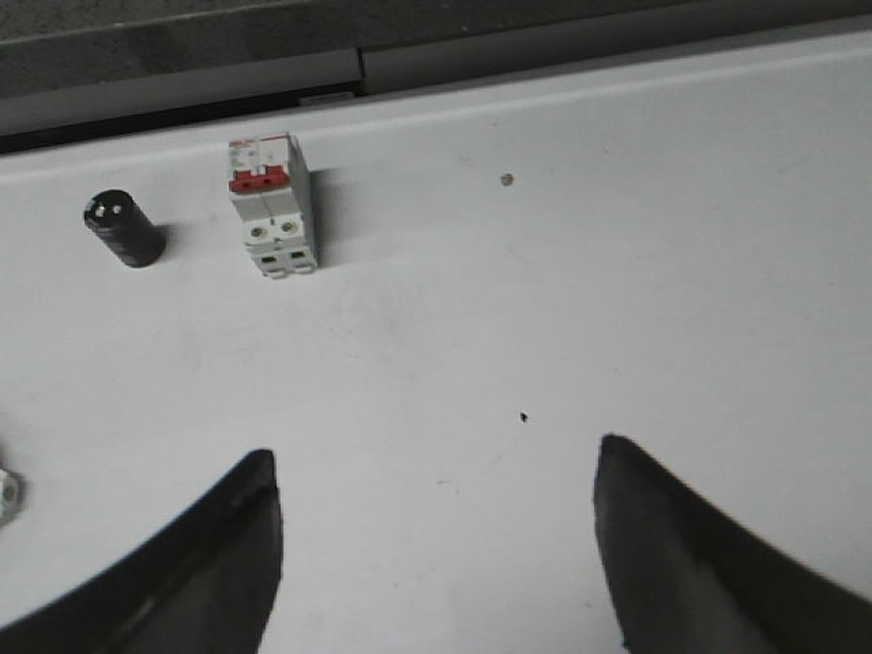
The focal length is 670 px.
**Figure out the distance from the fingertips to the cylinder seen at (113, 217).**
35.5 centimeters

